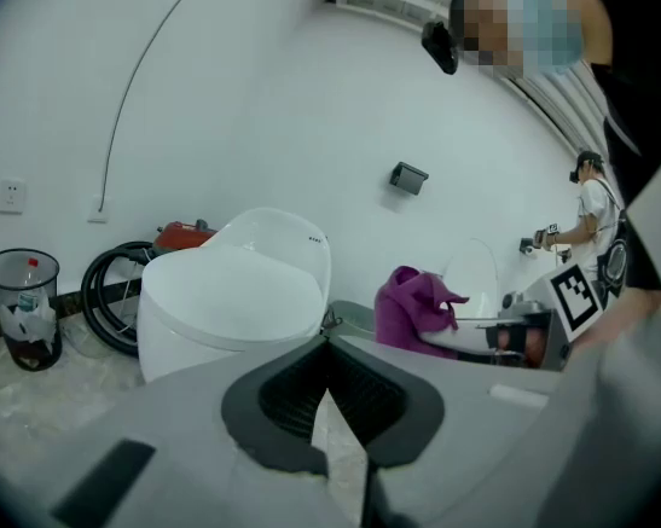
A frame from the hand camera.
Find out if the spot at pixel (429,301) is farther than 20 cm from the camera
Reply YES or NO.
Answer:
NO.
How far from the camera would you say the cloth at (410,311) is?
Answer:
Approximately 17.0 cm.
Order the spot at pixel (300,323) and the spot at pixel (395,173) by distance to the camera: which is closest?
Answer:
The spot at pixel (300,323).
What's the distance to the spot at pixel (288,311) from the camera position?
Answer:
Approximately 34.6 cm.
Now determine: the spot at pixel (434,284) or the spot at pixel (221,248), which is farther from the camera?
Answer:
The spot at pixel (221,248).
What distance separates the spot at pixel (446,338) from the camera?
Answer:
Approximately 15.6 cm.
From the cloth at (410,311), how far is the spot at pixel (446,338)?
Answer:
Approximately 4.6 cm.
